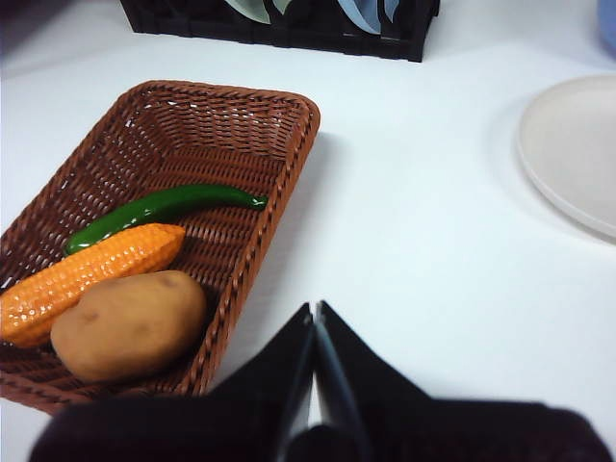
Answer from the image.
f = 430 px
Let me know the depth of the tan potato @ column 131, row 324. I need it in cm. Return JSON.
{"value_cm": 26.4}
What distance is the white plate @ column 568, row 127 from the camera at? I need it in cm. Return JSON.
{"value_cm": 41.5}
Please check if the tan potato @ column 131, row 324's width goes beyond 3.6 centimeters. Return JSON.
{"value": true}
